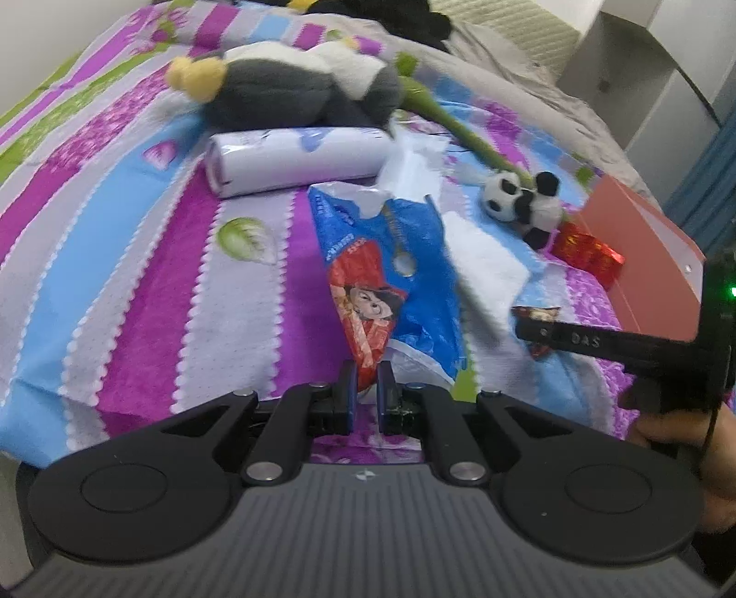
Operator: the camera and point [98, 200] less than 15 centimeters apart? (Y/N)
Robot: N
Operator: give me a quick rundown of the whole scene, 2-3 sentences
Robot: A black two-finger gripper in the foreground holds a crumpled blue and red plastic packet over a bedspread with purple, blue and grey stripes. Behind it are a white tube-shaped pack, white soft packs, a small panda toy, a shiny red packet and a larger grey and white plush. On the right a hand holds a second black device marked DAS, next to a pinkish-orange box.
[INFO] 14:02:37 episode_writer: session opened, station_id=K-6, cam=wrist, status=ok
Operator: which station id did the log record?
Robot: K-6
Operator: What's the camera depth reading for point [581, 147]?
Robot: 69.6 centimeters
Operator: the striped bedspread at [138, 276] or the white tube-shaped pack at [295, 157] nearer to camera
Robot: the striped bedspread
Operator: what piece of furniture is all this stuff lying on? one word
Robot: Bed
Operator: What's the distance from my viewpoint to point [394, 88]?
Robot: 40.8 centimeters
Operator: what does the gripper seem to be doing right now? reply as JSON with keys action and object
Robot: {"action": "gripping and lifting", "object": "blue and red plastic packet"}
